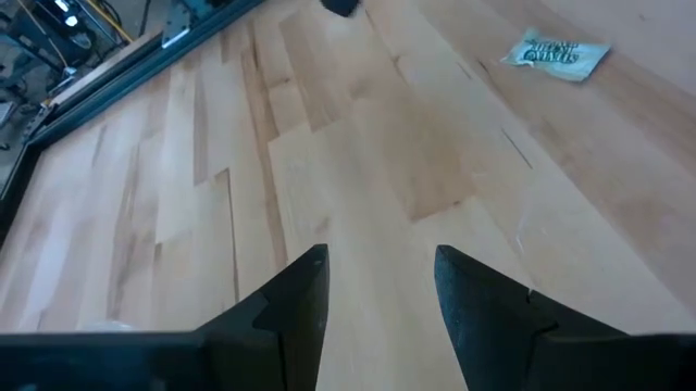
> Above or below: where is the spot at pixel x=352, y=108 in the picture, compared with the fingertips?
Above.
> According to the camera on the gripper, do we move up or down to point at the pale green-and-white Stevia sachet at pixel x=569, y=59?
Up.
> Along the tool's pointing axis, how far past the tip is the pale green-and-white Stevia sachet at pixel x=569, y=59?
Roughly 5.7 in.
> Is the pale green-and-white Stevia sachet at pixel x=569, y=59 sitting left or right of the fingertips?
Right.
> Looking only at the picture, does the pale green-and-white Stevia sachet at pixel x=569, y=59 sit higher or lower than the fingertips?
Higher.
